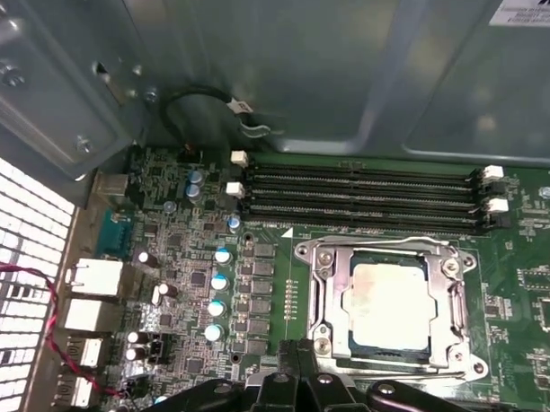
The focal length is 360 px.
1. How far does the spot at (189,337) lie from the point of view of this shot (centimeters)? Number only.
19.2
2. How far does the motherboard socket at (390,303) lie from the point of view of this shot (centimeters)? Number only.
18.8
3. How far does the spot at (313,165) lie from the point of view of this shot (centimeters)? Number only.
22.6
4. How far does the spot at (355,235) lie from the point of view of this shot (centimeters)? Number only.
20.9
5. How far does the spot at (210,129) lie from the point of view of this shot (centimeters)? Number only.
21.2
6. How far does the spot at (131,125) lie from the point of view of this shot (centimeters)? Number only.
17.7
